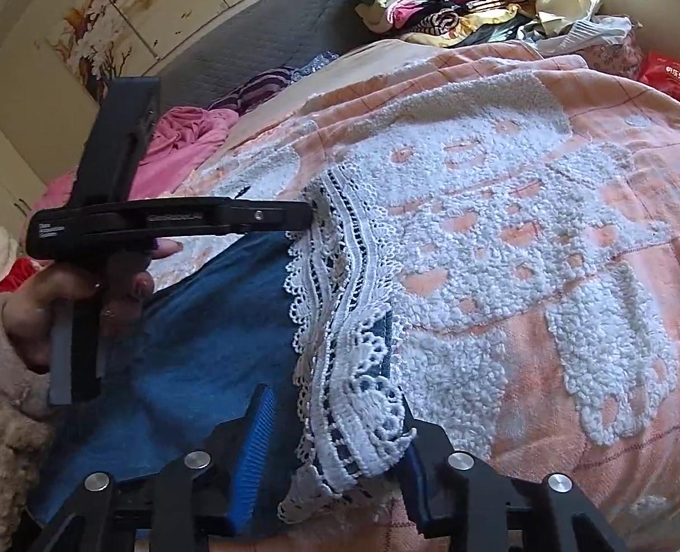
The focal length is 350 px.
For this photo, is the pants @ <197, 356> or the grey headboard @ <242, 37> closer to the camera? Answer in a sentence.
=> Of the pants @ <197, 356> and the grey headboard @ <242, 37>, nearest the camera position is the pants.
